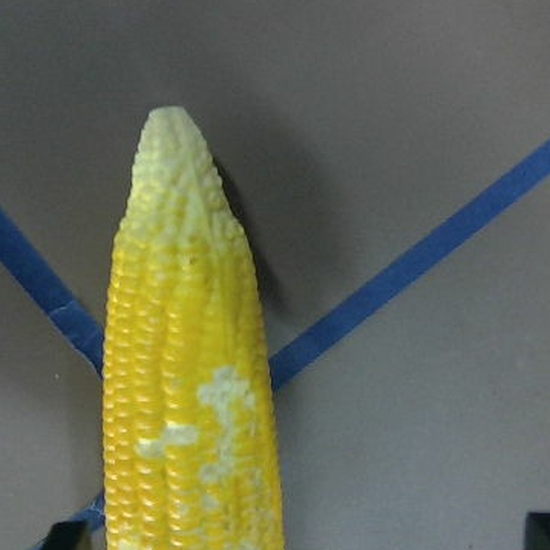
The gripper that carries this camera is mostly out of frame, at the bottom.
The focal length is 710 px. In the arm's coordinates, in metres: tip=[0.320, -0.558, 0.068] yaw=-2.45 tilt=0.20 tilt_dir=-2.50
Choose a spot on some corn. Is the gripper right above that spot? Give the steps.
Corn: at (190, 445)
Going straight down, the gripper lands at: (272, 479)
Offset right in the image ≈ -0.022 m
Offset up in the image ≈ 0.013 m
Image right, in the arm's axes = (cos(yaw), sin(yaw)) = (cos(-2.45), sin(-2.45)) = (-0.770, -0.638)
Image up, in the arm's axes = (-sin(yaw), cos(yaw)) = (0.638, -0.770)
Move = offset right × image right + offset up × image up = -0.022 × (-0.770, -0.638) + 0.013 × (0.638, -0.770) = (0.025, 0.004) m
New position = tip + move = (0.320, -0.558) + (0.025, 0.004) = (0.345, -0.554) m
Distance to move = √(0.025² + 0.004²) = 0.025 m
Lined up (within 0.02 m)? 0.025 ≥ 0.02, so no
